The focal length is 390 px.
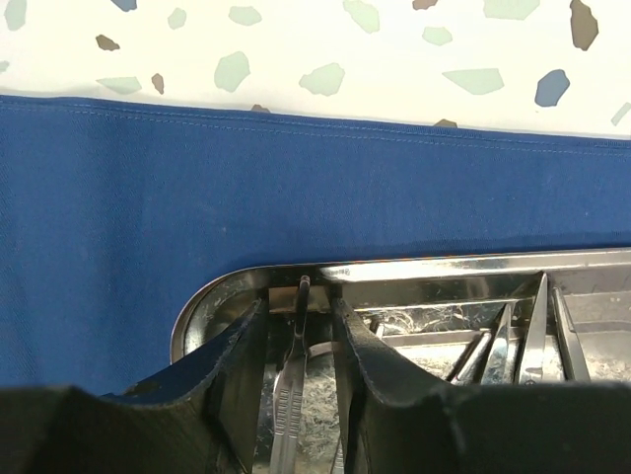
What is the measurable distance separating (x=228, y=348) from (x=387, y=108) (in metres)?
0.104

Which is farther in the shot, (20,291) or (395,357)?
(20,291)

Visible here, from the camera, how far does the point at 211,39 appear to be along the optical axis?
137 mm

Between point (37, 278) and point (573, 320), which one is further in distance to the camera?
point (573, 320)

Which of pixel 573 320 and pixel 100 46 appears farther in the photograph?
pixel 573 320

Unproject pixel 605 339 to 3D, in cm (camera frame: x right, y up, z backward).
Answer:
(12.2, -4.3, -16.3)

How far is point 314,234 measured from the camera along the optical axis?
0.476 ft

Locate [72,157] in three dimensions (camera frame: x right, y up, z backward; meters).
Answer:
(-0.087, 0.029, -0.132)

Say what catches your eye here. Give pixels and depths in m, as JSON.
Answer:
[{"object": "ridged steel handle", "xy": [292, 379], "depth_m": 0.154}]

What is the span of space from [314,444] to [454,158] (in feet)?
0.423

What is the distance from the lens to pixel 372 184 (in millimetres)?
145

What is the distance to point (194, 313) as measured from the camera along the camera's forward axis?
14.3 centimetres

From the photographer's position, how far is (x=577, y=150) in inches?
5.95

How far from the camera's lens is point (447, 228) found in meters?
0.149

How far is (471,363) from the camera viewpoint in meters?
0.160

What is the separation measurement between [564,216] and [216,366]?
14.4 cm

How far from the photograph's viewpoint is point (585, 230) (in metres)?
0.155

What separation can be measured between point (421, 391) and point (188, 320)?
102 mm
